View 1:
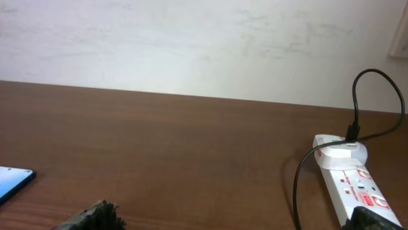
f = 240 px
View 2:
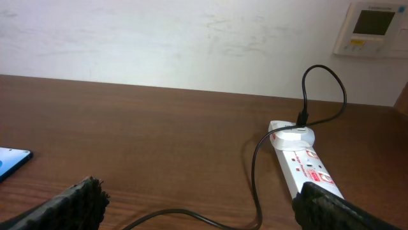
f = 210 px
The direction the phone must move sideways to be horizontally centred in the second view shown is right.
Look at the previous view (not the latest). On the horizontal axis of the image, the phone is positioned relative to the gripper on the left.
